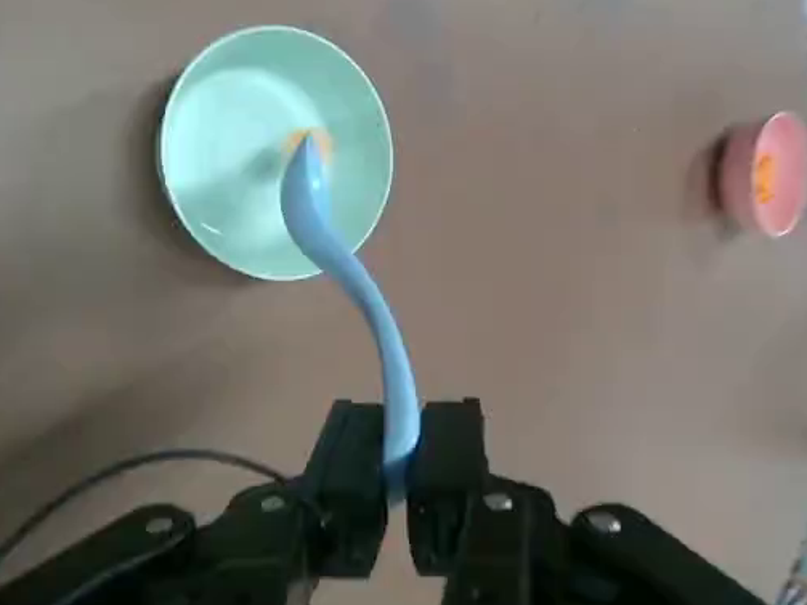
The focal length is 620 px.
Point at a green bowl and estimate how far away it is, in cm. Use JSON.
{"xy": [268, 84], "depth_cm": 32.4}
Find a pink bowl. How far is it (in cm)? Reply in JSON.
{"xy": [774, 188], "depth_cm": 72.5}
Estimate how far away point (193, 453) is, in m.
0.32
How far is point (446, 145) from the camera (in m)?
0.42
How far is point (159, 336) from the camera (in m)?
0.30
